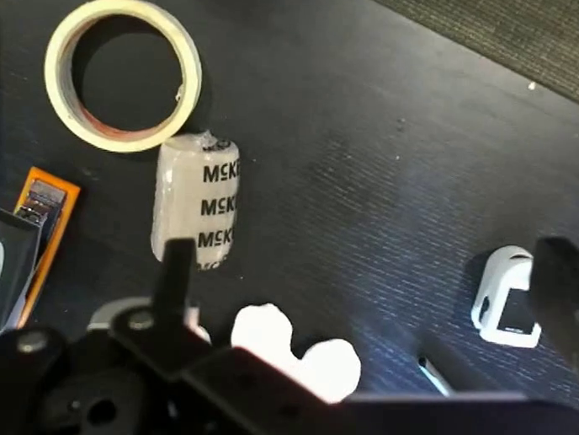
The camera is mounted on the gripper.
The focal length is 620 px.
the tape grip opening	9.4 centimetres
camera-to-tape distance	37.9 centimetres
